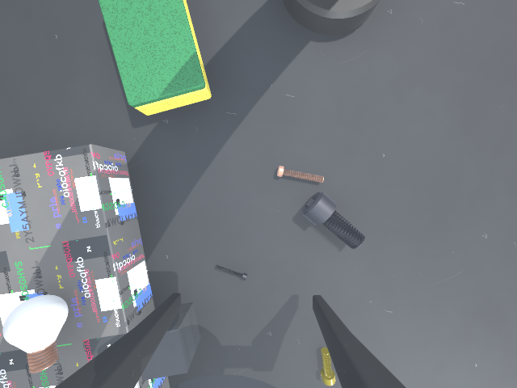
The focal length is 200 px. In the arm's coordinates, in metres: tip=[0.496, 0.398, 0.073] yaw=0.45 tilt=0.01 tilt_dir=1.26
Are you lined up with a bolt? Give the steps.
Bolt: pixel (232, 272)
Where the gripper would land: (248, 283)
Gap right in the picture ≈ -0.015 m
Gap up in the picture ≈ 0.013 m
Picture right, in the arm's axes = (cos(yaw), sin(yaw)) = (cos(0.45), sin(0.45)) = (0.900, 0.435)
Picture up, in the arm's axes = (-sin(yaw), cos(yaw)) = (-0.435, 0.900)
Move = gap right × picture right + gap up × picture up = -0.015 × (0.900, 0.435) + 0.013 × (-0.435, 0.900) = (-0.019, 0.005) m
Target = tip + move = (0.496, 0.398) + (-0.019, 0.005) = (0.477, 0.403) m
Length of the move = √((-0.019)² + 0.005²) = 0.01965 m
Lined up (within 0.02 m)? 0.01965 < 0.02, so yes
